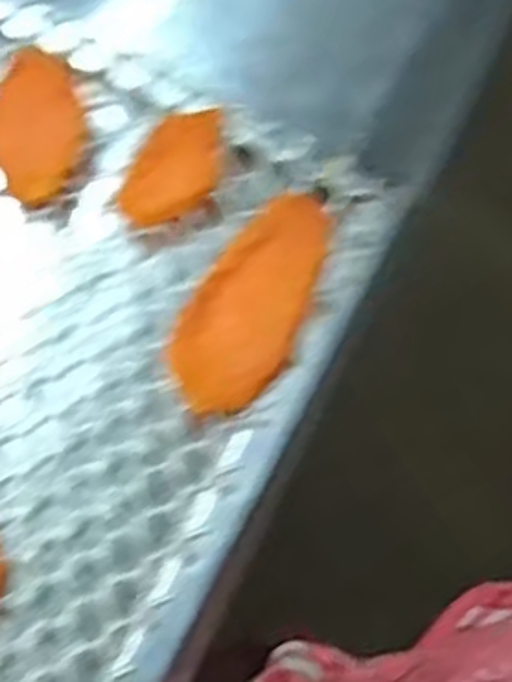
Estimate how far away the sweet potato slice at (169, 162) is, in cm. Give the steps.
Edge pixels: (208, 109), (144, 229)
Real size: about 6.9 cm
Size in the image = sqrt((208 - 144)^2 + (229 - 109)^2) = 136 px
Focal length: about 1050 px
Distance from the camera = focal length * real size / size in the image = 1050 * 6.9 / 136 = 53.3 cm
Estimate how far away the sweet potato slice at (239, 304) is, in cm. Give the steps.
Edge pixels: (328, 209), (183, 400)
Real size: about 11.7 cm
Size in the image = sqrt((328 - 183)^2 + (400 - 209)^2) = 240 px
Distance from the camera = focal length * real size / size in the image = 1050 * 11.7 / 240 = 51.2 cm
